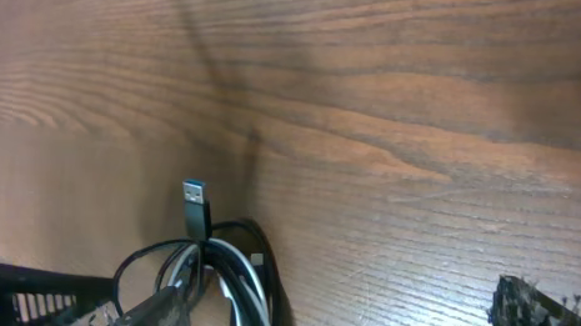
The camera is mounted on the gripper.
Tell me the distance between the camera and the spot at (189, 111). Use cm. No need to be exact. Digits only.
32

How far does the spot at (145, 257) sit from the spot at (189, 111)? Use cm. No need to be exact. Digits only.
13

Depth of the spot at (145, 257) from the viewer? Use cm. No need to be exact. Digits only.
35

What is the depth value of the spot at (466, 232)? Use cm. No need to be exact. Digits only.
18

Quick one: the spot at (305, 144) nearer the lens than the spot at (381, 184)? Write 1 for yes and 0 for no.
0

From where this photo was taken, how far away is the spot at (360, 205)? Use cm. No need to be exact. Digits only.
21

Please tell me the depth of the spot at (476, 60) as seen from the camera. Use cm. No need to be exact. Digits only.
18

